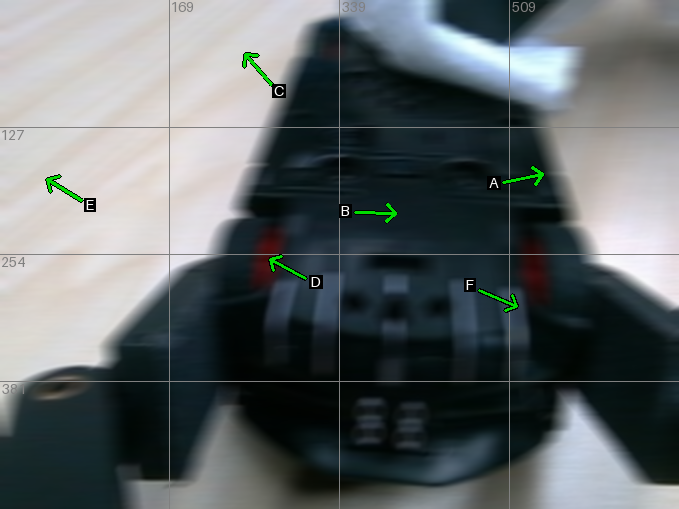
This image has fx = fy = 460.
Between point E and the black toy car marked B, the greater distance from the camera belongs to point E.
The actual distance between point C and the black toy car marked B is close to 5 inches.
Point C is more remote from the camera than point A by 4 inches.
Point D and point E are 4 inches apart.
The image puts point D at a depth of 3 inches.
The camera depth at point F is 3 inches.
